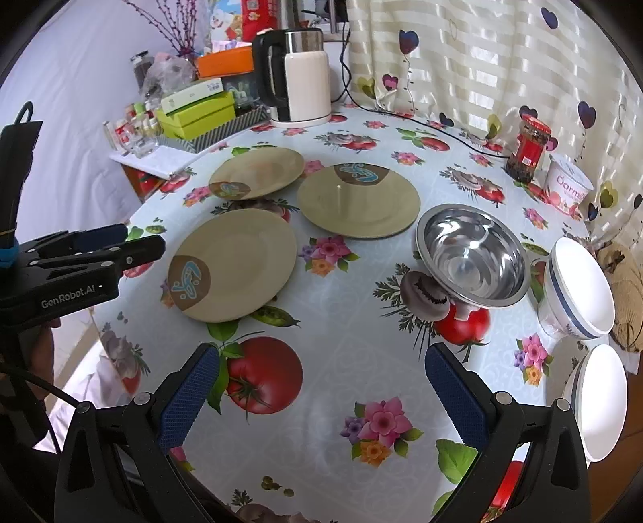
I'm trying to figure out how much farther back the white kettle @ (299, 75) is than the steel bowl @ (472, 256). Any idea? No need to be exact.
about 0.14 m

What's the depth to the spot at (486, 157)? No need to be exact.
about 0.40 m

Distance of the spot at (400, 195) from the lens? No need to be exact.
about 0.29 m

Compare the spot at (487, 209) with the spot at (366, 263): which one is closer to the camera?
the spot at (366, 263)

Is it more than 0.09 m from the camera to the spot at (463, 318)? Return a boolean.
true

Distance of the spot at (254, 446) from the lens? No need to be exact.
about 0.15 m

What is the depth value of the spot at (234, 421)? No need to be exact.
about 0.16 m

